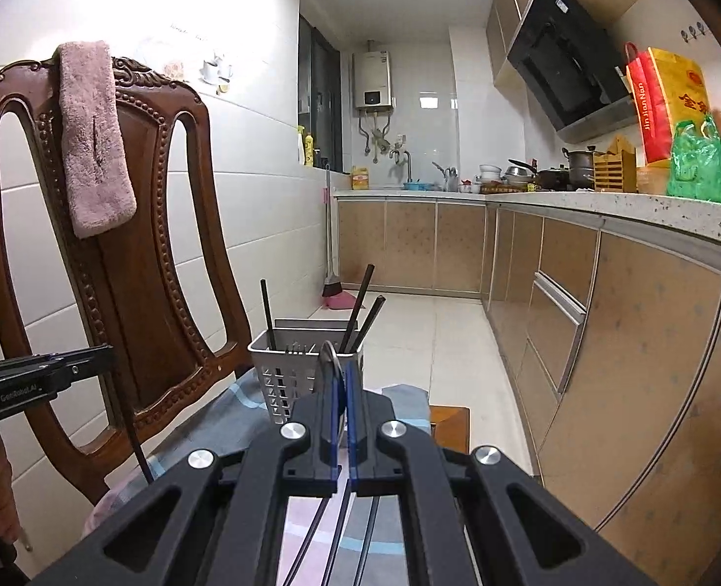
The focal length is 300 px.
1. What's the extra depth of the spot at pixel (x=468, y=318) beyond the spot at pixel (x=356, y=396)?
182.5cm
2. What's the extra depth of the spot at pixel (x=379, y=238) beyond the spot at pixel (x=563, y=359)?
165.9cm
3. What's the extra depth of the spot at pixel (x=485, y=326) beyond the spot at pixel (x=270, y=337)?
137.2cm
